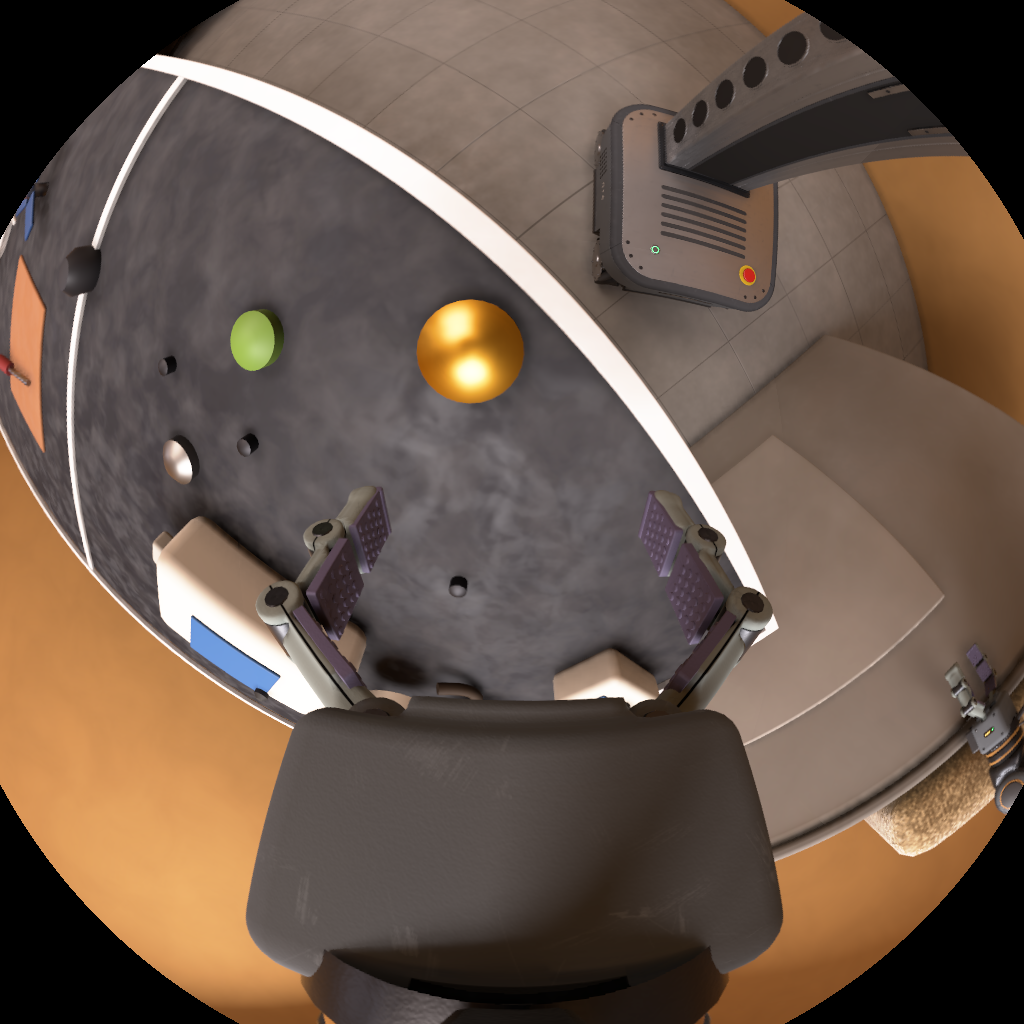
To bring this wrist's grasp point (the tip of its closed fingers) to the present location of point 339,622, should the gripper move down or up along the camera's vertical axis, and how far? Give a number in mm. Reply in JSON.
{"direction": "down", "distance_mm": 35}

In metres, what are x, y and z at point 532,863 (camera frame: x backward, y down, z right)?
(-0.027, 0.043, 0.002)

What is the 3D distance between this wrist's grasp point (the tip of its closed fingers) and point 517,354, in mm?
102

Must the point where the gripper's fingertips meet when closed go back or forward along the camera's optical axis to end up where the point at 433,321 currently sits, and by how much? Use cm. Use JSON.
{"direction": "forward", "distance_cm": 3.7}

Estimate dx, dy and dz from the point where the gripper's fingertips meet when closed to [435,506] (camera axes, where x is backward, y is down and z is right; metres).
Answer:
(-0.123, -0.003, -0.060)

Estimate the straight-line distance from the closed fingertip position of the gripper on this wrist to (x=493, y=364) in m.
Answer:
0.095

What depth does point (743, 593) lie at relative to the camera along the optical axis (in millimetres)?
83

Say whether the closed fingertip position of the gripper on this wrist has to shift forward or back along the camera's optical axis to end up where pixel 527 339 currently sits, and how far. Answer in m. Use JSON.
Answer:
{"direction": "forward", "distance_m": 0.056}

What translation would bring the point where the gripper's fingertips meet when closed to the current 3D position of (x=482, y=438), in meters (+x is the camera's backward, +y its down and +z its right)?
(-0.093, -0.049, -0.021)

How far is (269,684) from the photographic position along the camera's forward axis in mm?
276

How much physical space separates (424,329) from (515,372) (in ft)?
0.197

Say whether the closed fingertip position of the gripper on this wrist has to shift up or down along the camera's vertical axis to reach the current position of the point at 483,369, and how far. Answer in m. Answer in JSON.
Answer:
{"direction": "up", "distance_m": 0.080}

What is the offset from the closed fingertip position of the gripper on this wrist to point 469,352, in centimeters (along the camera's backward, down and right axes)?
(-4.0, -8.8, -2.5)

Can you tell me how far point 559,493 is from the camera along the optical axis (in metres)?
0.256

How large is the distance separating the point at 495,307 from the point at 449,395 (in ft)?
0.197

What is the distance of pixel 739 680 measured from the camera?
0.487m

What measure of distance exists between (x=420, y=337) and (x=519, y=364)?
2.40 inches

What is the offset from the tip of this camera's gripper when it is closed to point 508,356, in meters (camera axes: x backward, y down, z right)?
(-0.046, -0.088, -0.004)

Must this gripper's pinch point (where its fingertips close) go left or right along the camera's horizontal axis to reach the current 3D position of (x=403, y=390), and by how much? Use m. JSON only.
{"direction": "left", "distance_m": 0.073}

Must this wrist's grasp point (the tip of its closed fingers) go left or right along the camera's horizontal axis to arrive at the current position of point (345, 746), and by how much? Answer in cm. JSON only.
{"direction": "left", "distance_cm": 2.6}
